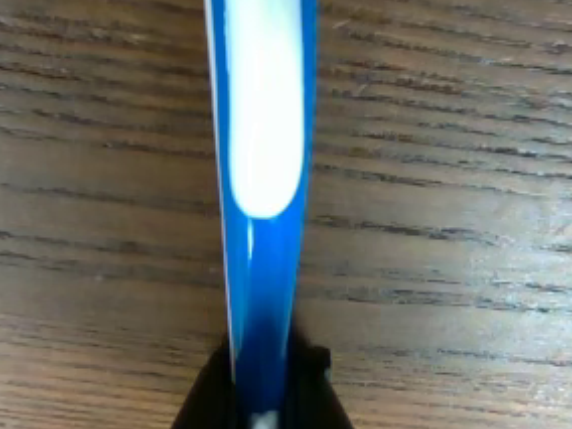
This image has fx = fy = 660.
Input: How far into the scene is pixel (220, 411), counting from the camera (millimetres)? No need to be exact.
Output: 78
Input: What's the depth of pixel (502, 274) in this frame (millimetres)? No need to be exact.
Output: 88
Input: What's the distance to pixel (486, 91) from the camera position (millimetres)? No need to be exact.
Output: 73
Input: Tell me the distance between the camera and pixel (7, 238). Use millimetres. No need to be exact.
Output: 82
